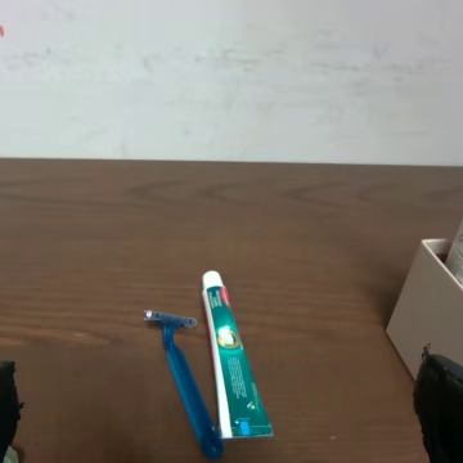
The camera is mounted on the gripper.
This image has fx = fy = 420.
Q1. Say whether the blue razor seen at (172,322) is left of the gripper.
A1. yes

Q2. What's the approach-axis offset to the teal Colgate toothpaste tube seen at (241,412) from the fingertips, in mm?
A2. 116mm

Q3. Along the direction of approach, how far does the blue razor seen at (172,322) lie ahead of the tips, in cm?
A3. 19.9cm

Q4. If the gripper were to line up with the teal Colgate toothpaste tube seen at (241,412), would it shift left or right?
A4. right

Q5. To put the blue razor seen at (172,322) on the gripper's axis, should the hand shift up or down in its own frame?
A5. down

